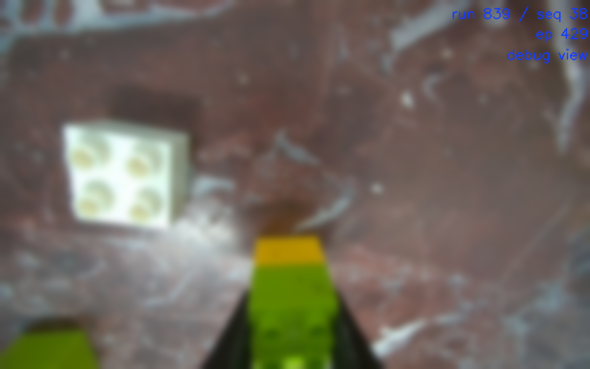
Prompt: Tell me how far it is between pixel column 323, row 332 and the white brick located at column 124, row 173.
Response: 3.4 inches

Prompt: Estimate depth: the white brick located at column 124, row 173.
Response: 2.8 inches

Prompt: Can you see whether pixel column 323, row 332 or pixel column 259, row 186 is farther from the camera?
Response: Pixel column 259, row 186

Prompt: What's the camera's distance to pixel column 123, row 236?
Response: 3.9 inches

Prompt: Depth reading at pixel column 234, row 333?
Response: 2.7 inches

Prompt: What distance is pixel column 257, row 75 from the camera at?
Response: 3.3 inches

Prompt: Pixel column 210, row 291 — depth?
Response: 4.6 inches

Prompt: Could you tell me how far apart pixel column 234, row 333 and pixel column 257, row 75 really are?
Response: 3.5 inches

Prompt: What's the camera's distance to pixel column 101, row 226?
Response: 3.8 inches

